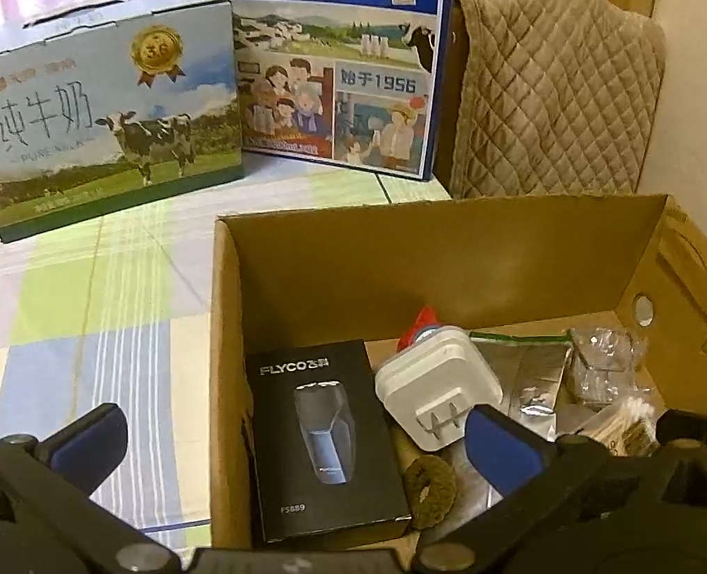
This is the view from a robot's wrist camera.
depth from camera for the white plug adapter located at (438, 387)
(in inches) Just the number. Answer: 11.3
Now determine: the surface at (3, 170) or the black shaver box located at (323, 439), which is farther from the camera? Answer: surface at (3, 170)
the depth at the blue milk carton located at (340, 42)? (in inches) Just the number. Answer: 18.2
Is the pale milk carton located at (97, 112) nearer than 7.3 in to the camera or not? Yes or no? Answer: No
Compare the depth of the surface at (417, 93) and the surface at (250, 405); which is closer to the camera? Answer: surface at (250, 405)
